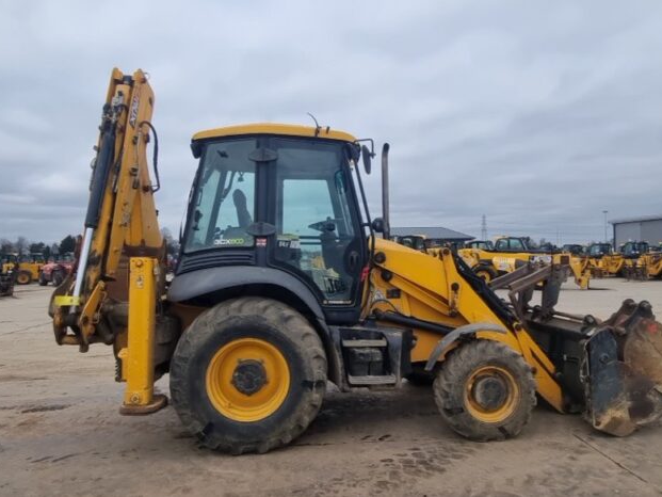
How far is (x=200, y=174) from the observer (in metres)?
5.18

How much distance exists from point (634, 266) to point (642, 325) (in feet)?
104

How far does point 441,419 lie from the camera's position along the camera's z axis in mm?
5562

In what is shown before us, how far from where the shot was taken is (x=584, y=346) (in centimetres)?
508

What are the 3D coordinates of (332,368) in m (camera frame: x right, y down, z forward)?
(0.01, 0.99, 4.93)

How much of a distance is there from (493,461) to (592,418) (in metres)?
1.12

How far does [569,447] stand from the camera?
15.7 ft

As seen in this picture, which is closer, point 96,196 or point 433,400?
point 96,196

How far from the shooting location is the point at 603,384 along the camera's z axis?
501cm

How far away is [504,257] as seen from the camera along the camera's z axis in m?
25.8

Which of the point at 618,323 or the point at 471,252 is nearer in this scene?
the point at 618,323

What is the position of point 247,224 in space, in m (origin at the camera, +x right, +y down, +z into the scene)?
(-0.71, -0.20, 5.05)

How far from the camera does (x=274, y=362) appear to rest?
15.5 ft

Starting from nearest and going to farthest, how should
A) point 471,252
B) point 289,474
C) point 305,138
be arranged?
point 289,474 < point 305,138 < point 471,252

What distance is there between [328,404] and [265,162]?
2649 mm

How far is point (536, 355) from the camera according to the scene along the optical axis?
5.50 m

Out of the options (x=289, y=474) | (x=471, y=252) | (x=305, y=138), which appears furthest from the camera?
(x=471, y=252)

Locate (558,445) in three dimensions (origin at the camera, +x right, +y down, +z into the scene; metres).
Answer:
(1.85, 1.60, 4.83)

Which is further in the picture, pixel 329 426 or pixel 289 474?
pixel 329 426

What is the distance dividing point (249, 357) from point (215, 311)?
454 millimetres

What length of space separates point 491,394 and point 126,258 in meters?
3.50

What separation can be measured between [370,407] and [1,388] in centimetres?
478

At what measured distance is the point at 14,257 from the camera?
3775cm
